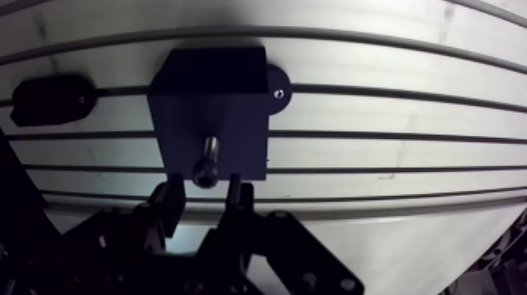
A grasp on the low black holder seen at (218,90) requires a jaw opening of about 7.3 cm.
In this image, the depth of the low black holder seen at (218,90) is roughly 17.3 cm.
